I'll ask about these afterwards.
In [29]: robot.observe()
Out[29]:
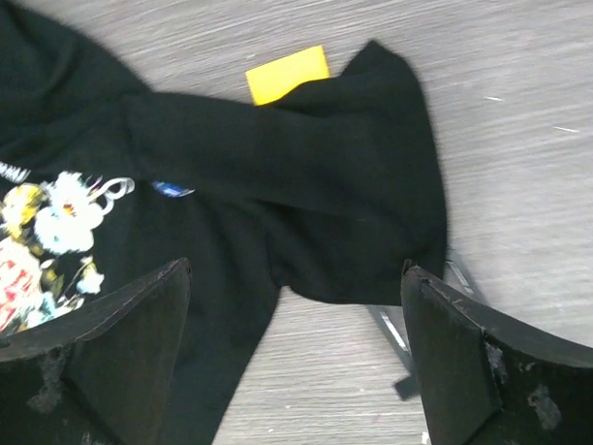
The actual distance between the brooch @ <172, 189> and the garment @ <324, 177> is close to 0.113 metres.
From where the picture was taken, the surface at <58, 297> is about 0.333 metres away.
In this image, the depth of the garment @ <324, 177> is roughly 0.282 metres.
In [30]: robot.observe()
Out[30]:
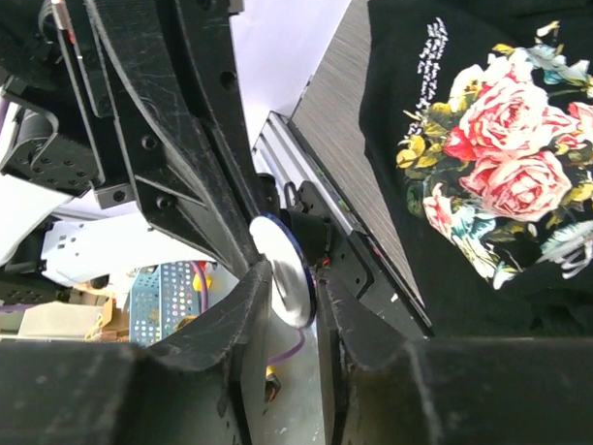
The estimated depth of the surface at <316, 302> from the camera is 0.132 metres.
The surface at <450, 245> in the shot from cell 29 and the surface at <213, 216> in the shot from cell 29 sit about 0.167 metres from each other.
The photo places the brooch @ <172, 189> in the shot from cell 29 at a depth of 0.309 metres.
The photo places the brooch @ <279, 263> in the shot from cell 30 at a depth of 0.145 metres.
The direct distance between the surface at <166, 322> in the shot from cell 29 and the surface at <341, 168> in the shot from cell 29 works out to 0.182 metres.
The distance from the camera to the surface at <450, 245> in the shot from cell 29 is 0.278 metres.
